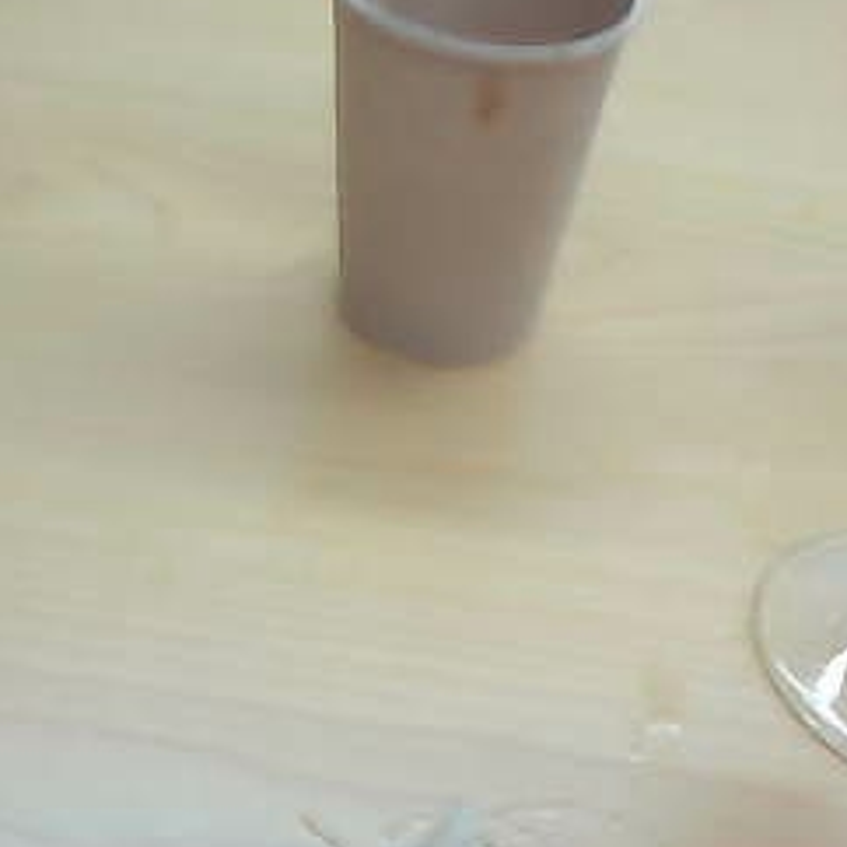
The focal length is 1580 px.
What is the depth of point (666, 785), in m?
0.297
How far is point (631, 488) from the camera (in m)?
0.364
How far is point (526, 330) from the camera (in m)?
0.400
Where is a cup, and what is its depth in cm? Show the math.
Position in the image: (547, 1)
Edge pixels: (337, 138), (589, 138)
Size in pixels = 589 − 337 = 252 px
True size ≈ 5.8 cm
Distance = focal length × true size ÷ size in pixels = 1580 × 5.8 ÷ 252 = 36.4 cm
